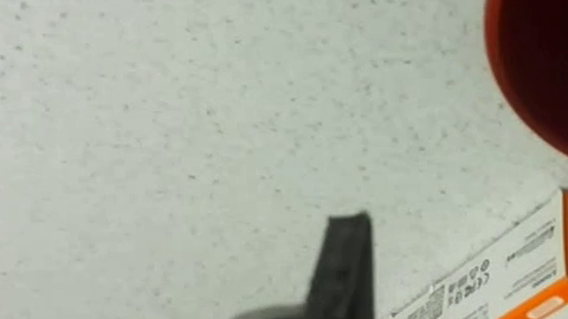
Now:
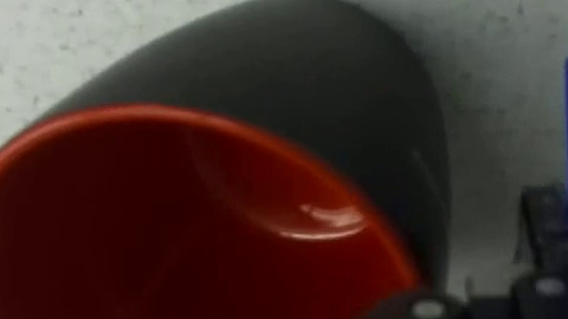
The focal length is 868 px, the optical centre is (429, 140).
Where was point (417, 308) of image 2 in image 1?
on the gripper
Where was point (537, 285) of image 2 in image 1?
on the gripper
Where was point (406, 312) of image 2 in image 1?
on the gripper
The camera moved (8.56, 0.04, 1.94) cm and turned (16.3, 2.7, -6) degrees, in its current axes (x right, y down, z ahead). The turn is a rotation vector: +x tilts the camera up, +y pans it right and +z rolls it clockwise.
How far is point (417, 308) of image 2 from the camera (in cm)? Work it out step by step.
Same point in image 1: it moves with the camera, so can't triangulate
Depth ≈ 12.0 cm
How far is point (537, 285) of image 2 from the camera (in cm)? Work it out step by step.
Same point in image 1: it moves with the camera, so can't triangulate
Depth ≈ 12.9 cm
